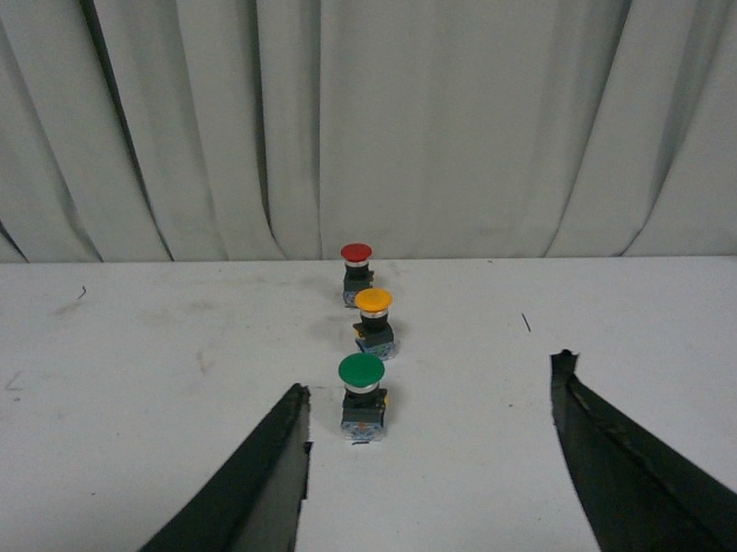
Operator: Which one's further back, the surface at x=389, y=153 or the yellow button @ x=374, y=320?
A) the yellow button @ x=374, y=320
B) the surface at x=389, y=153
Robot: B) the surface at x=389, y=153
Operator: If I drew a straight line from the yellow button @ x=374, y=320 to the surface at x=21, y=441, how long would it be?
A) 8 in
B) 14 in
Robot: B) 14 in
Operator: For this image, determine the depth of the surface at x=577, y=127.
A) 7 in
B) 13 in
C) 23 in
Robot: C) 23 in
Operator: Compare the surface at x=621, y=99 with the surface at x=21, y=441: which one is closer to the camera?
A) the surface at x=621, y=99
B) the surface at x=21, y=441
Robot: B) the surface at x=21, y=441
